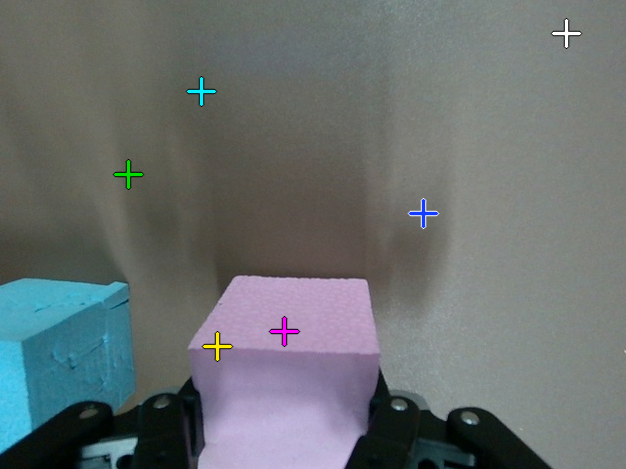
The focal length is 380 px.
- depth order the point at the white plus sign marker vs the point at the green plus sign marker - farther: the point at the green plus sign marker
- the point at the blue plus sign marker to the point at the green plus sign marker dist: 0.135 m
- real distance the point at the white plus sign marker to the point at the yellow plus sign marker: 0.170 m
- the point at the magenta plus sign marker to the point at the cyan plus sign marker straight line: 0.109 m
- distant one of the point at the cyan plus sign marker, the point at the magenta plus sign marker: the point at the cyan plus sign marker
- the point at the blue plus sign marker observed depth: 0.162 m
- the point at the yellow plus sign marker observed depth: 0.117 m
